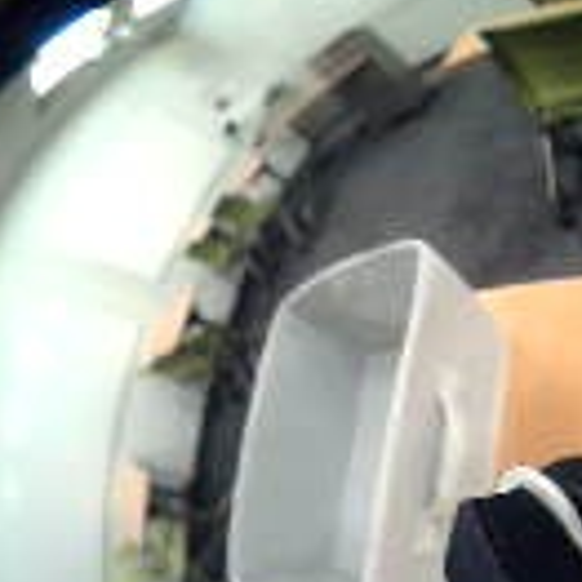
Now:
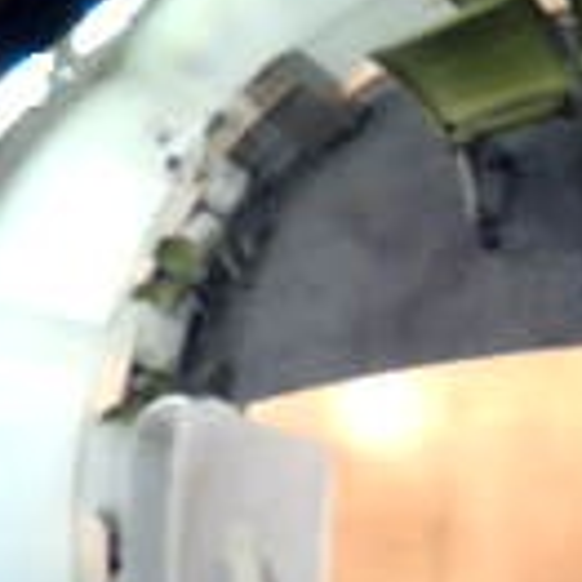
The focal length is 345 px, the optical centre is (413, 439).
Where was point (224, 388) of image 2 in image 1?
hidden
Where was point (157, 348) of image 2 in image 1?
[208, 305]
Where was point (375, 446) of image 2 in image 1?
[550, 334]
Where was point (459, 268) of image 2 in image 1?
[533, 243]
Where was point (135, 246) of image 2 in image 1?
[190, 205]
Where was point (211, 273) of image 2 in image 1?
[268, 236]
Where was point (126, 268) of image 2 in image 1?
[180, 226]
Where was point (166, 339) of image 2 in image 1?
[218, 298]
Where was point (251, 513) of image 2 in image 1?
[458, 363]
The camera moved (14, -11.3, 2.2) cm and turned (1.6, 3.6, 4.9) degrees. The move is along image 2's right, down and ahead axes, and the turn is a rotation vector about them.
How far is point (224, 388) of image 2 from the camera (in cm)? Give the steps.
Match in image 1: hidden, so can't triangulate
Depth by eye: about 170.7 cm
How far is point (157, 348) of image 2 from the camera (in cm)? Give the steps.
Match in image 1: (208, 305)
Lens distortion: too large to triangulate
Depth by eye: about 198.3 cm
